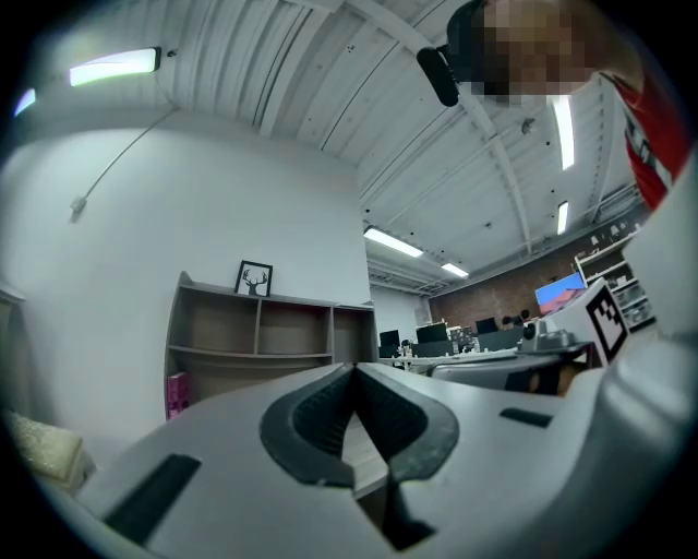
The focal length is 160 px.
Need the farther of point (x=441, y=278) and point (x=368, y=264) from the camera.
point (x=441, y=278)
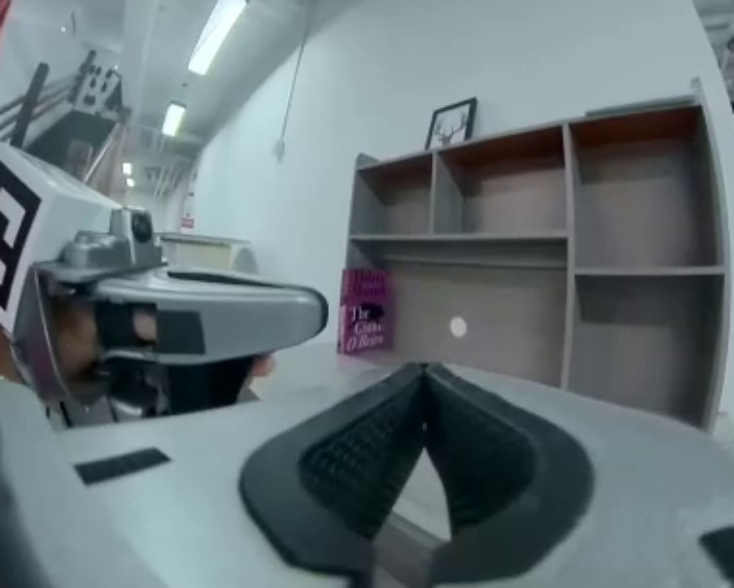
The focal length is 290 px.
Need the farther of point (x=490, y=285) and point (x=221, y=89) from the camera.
point (x=221, y=89)
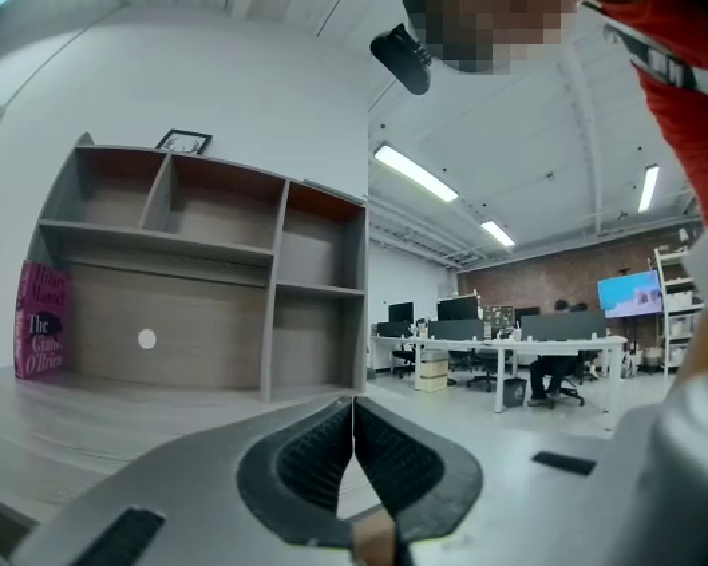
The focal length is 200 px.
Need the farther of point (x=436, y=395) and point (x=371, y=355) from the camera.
point (x=371, y=355)
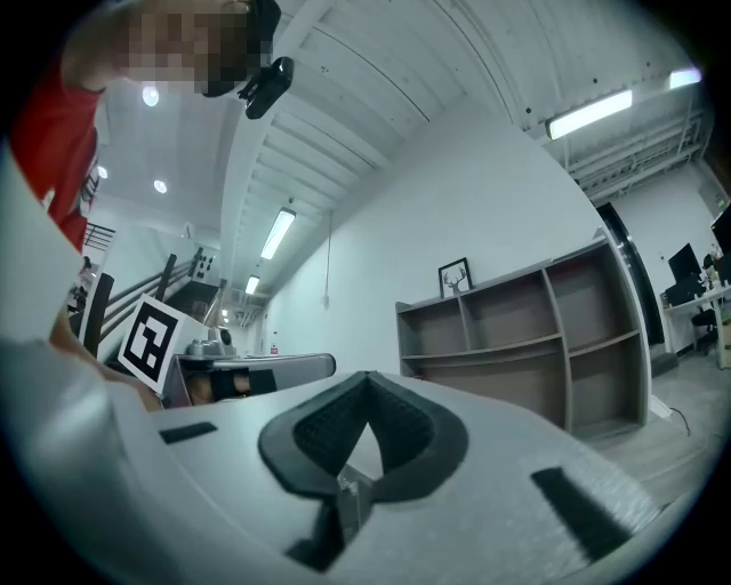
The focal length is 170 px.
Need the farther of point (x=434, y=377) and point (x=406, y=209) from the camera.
point (x=406, y=209)
